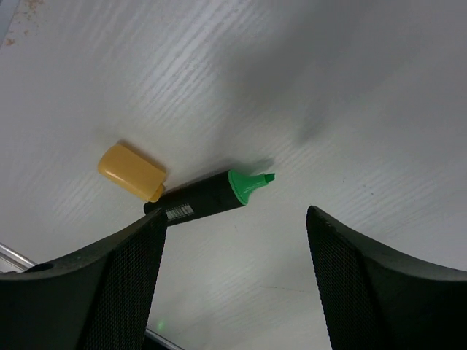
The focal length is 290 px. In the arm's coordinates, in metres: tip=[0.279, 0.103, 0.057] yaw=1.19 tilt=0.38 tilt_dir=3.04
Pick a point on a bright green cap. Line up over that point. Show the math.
Bright green cap: at (244, 185)
Where the gripper would land: (242, 173)
Gap right in the image ≈ 0.002 m
Gap up in the image ≈ -0.007 m
Image right, in the arm's axes = (cos(yaw), sin(yaw)) = (cos(1.19), sin(1.19)) = (0.372, 0.928)
Image up, in the arm's axes = (-sin(yaw), cos(yaw)) = (-0.928, 0.372)
Move = gap right × image right + gap up × image up = 0.002 × (0.372, 0.928) + (-0.007) × (-0.928, 0.372) = (0.007, -0.001) m
Target = tip + move = (0.279, 0.103) + (0.007, -0.001) = (0.286, 0.102) m
Distance to move = √(0.007² + (-0.001)²) = 0.007 m
Lined up to begin with (within 0.02 m)? 0.007 < 0.02, so yes
